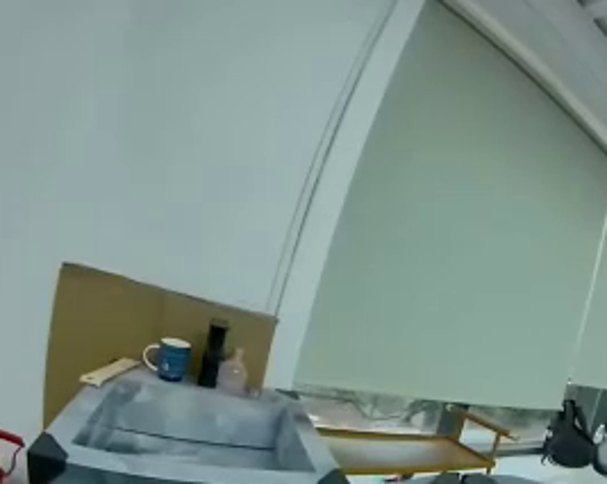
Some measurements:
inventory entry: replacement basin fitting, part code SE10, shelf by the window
### What distance separates the surface at (x=185, y=251) from the surface at (x=278, y=217)? Roughly is fine.
280 mm

### Tell me the distance from the camera to the sink located at (x=160, y=423). Roughly is fine.
814 mm

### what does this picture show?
a tilted view of a grey sink-like basin with a few items along its back edge, in front of a brown panel, with a pale wall and a large blind behind.

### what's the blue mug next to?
a dark bottle

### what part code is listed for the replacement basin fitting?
the part code listed is SE10.

